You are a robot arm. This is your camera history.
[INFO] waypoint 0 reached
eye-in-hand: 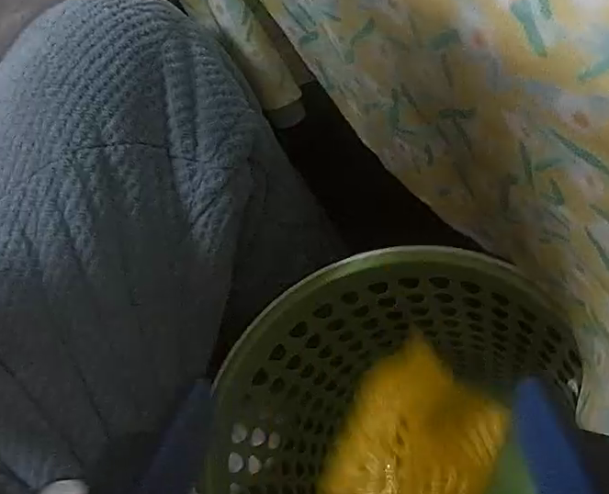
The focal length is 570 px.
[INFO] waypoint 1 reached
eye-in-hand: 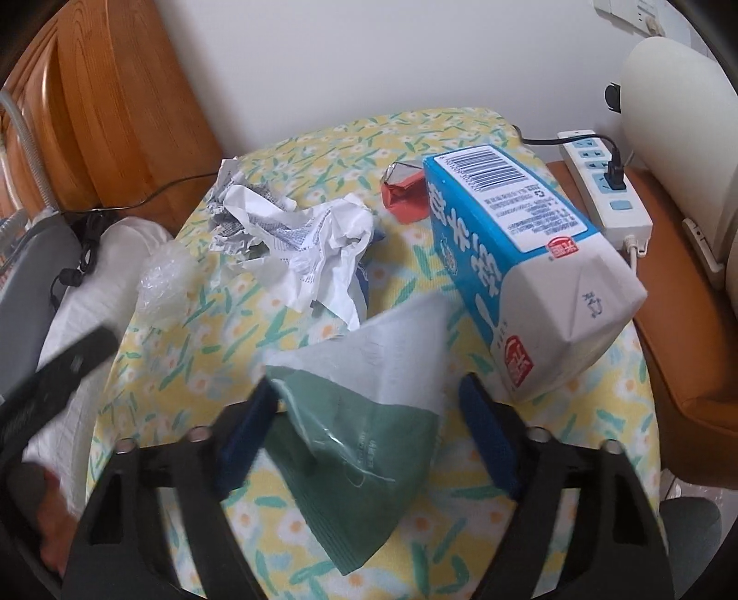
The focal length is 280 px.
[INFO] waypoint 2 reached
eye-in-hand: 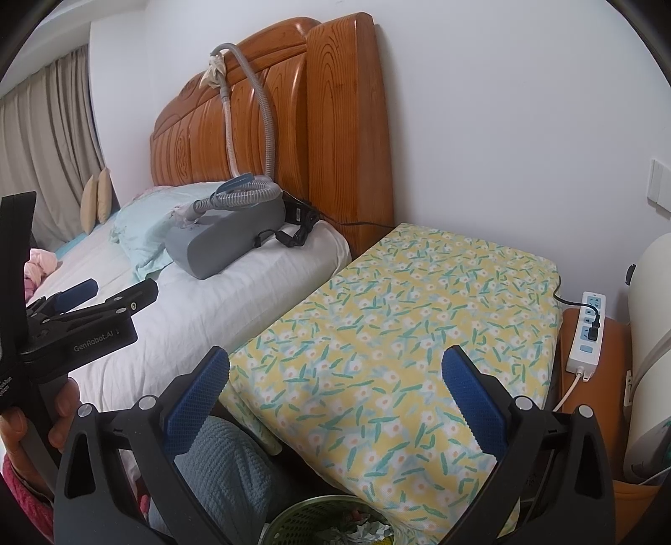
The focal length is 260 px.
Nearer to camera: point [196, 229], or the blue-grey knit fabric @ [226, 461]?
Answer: blue-grey knit fabric @ [226, 461]
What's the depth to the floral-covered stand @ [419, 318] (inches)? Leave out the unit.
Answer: 14
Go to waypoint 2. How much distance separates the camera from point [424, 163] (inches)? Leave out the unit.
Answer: 21
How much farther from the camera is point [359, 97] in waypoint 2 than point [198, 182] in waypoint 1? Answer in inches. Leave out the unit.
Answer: 3
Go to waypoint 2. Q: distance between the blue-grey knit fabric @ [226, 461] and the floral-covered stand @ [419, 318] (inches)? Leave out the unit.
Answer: 14
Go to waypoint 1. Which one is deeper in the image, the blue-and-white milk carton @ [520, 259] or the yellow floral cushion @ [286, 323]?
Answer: yellow floral cushion
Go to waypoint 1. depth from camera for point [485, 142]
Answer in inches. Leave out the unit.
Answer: 9
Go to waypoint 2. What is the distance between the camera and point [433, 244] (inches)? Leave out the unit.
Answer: 20
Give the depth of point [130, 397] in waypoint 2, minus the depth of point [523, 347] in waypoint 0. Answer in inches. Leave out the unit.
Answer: -6
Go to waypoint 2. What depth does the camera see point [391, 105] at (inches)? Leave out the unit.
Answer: 19
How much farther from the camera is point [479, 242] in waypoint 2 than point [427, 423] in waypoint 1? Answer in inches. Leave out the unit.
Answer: 16
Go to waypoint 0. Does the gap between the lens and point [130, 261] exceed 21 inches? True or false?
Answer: false
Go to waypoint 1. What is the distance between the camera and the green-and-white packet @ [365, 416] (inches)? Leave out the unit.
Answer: 3
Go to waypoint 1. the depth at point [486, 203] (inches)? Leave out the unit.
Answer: 4
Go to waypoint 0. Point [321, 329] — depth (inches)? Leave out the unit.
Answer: 16
